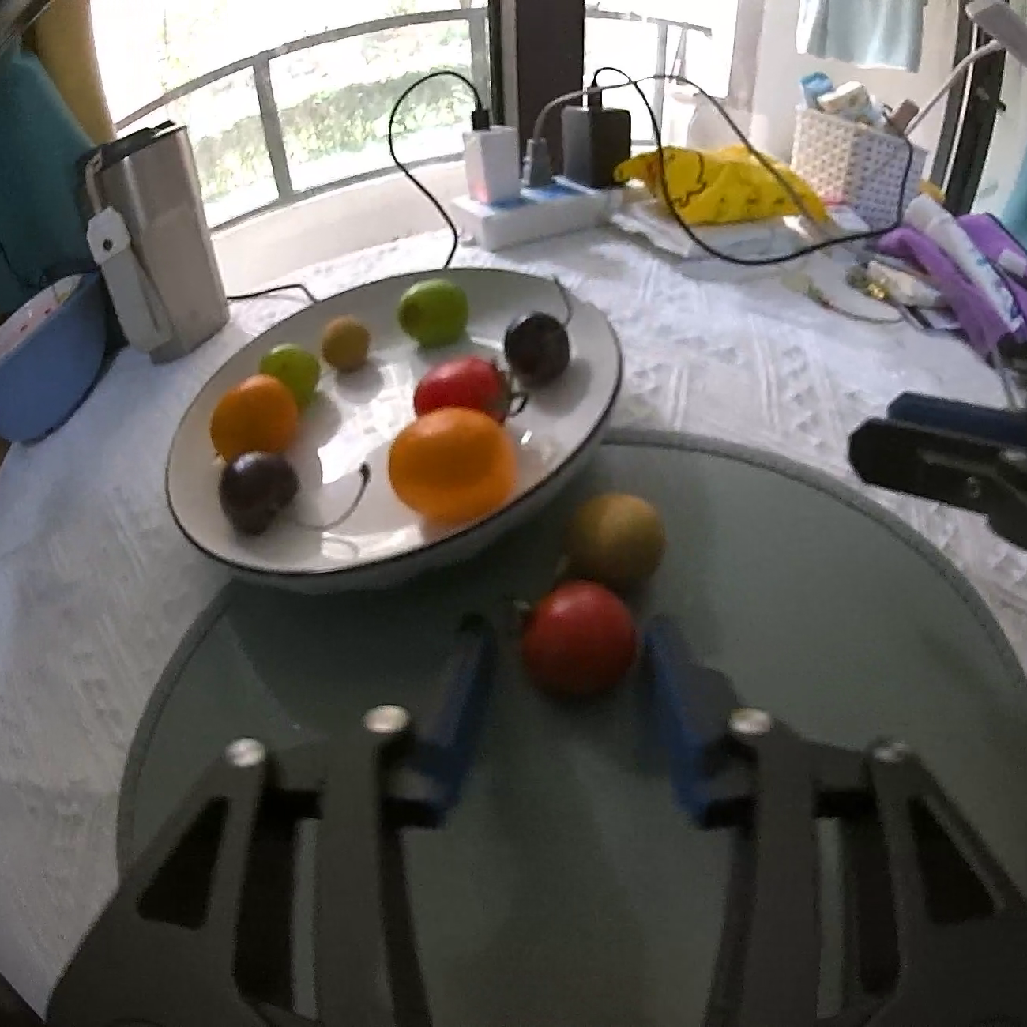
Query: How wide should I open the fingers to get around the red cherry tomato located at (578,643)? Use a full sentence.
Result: In reality, the red cherry tomato located at (578,643) is 0.03 meters wide.
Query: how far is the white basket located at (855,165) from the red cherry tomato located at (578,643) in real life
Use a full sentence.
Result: The actual distance between the red cherry tomato located at (578,643) and the white basket located at (855,165) is close to 0.41 meters.
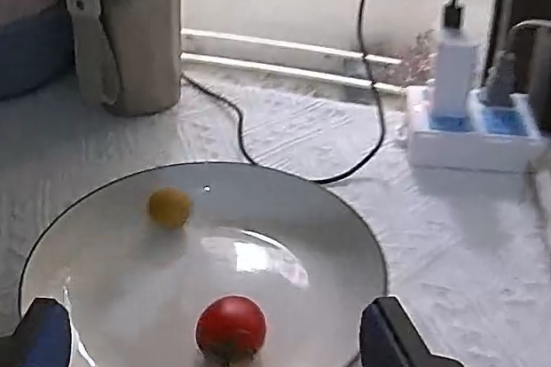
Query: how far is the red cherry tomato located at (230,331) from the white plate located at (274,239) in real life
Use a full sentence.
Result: The actual distance between the white plate located at (274,239) and the red cherry tomato located at (230,331) is close to 0.09 meters.
